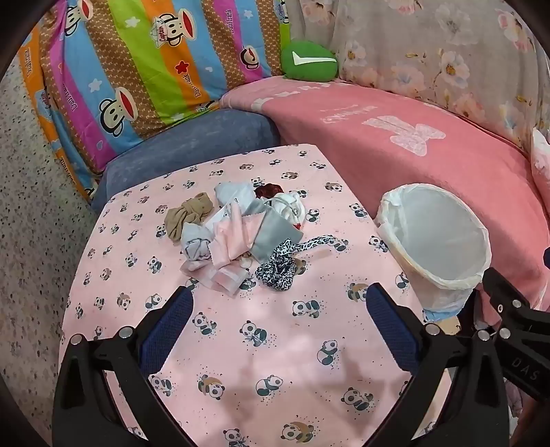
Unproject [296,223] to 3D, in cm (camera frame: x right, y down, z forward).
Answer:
(2.5, -0.3, 32.2)

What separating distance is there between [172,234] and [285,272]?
0.687ft

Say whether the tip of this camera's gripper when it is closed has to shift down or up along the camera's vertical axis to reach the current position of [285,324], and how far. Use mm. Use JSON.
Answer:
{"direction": "down", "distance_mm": 87}

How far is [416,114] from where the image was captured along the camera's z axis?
603mm

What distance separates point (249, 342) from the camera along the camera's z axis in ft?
0.749

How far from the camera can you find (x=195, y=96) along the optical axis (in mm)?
836

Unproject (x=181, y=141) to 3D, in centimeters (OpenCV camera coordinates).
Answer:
(-38.7, -33.2, 72.4)

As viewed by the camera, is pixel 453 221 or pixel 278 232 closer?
pixel 278 232

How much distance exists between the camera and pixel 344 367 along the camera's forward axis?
19.5cm

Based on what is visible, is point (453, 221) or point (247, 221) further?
point (453, 221)

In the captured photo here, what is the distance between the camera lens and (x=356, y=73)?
0.932m

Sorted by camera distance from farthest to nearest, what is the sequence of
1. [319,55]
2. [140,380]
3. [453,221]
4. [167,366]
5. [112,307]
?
[319,55], [453,221], [112,307], [167,366], [140,380]

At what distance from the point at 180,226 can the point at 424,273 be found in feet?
1.292

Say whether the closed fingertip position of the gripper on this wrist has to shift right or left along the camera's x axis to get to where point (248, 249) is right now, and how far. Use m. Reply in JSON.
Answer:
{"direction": "left", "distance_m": 0.044}

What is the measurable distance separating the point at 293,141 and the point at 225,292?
24.14 inches

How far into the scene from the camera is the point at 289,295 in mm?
267

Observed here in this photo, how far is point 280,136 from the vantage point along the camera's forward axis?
832 millimetres

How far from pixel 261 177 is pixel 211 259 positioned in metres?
0.231

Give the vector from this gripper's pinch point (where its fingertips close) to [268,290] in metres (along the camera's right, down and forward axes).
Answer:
(-0.015, 0.053, 0.146)

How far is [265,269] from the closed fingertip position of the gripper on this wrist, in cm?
14.3

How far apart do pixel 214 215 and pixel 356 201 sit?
259 mm

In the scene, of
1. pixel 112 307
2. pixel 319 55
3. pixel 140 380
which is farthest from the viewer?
pixel 319 55

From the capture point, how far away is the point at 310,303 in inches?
10.14

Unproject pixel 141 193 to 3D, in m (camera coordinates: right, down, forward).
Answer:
(-0.382, -0.088, 0.491)

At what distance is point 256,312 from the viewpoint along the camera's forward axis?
0.839 feet

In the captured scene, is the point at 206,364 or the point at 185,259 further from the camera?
the point at 185,259

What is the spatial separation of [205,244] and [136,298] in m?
0.160
